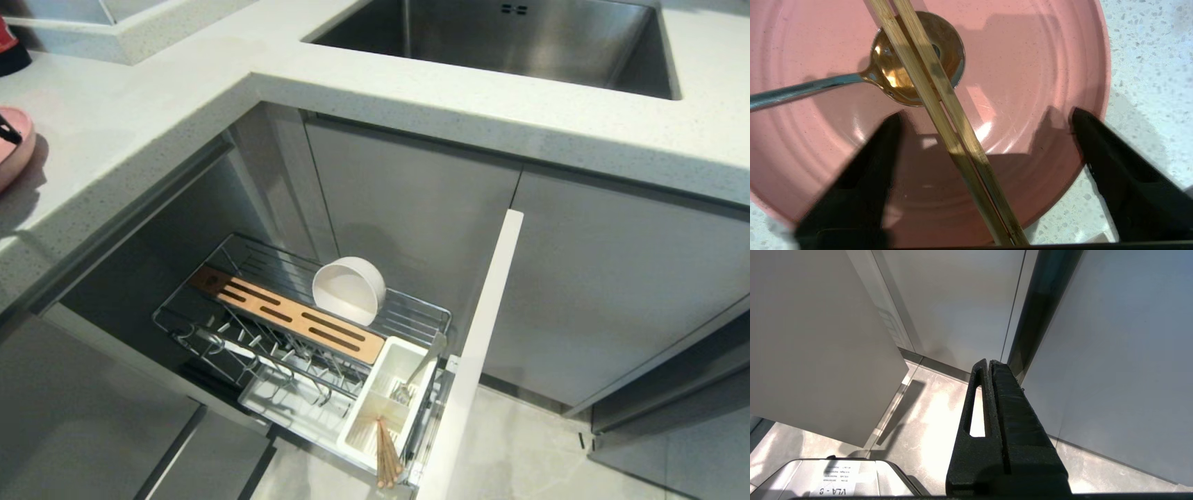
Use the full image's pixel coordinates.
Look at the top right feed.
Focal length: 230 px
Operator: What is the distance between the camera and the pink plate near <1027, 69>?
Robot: Approximately 13.8 centimeters.
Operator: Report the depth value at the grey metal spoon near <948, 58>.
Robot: Roughly 11.7 centimeters.
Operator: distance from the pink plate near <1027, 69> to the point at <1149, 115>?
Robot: I'd say 9.5 centimeters.
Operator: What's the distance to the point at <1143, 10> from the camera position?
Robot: 15.6 centimeters, roughly.
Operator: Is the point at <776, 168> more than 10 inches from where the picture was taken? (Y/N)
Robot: N
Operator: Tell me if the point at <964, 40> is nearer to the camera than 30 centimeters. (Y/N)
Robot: Y
